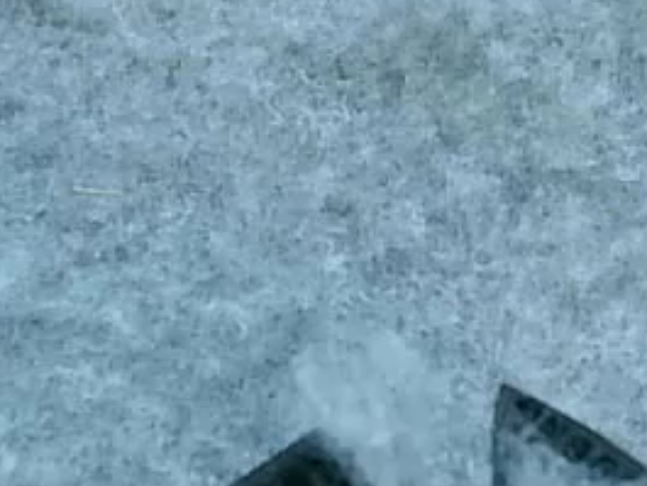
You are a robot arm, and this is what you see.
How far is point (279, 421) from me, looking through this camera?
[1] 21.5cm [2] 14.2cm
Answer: [2] 14.2cm
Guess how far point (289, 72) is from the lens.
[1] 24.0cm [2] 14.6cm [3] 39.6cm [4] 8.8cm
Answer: [2] 14.6cm
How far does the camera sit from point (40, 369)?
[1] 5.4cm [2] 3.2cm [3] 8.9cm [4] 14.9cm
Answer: [4] 14.9cm
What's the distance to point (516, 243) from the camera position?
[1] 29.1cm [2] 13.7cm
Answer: [2] 13.7cm
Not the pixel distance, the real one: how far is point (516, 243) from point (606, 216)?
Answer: 1.2cm
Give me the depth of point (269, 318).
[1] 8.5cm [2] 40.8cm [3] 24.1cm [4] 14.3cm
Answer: [4] 14.3cm
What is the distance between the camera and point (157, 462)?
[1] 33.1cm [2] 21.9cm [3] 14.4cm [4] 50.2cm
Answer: [3] 14.4cm
